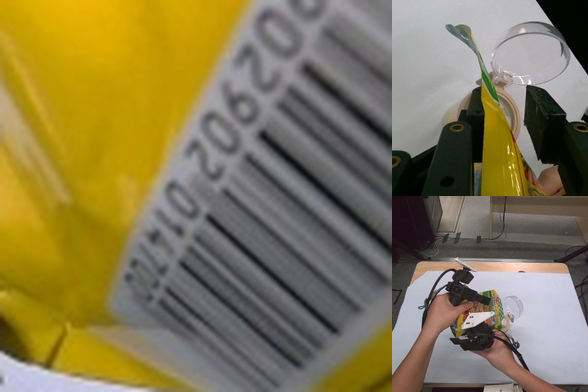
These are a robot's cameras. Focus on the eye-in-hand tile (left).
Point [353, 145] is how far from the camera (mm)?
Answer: It's 50 mm away.
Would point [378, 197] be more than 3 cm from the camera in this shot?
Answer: yep
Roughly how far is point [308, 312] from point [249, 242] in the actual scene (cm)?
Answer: I'd say 0.6 cm.
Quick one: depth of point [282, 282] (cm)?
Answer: Approximately 5.8 cm.
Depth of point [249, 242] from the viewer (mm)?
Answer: That's 59 mm.
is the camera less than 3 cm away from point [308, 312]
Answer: nope
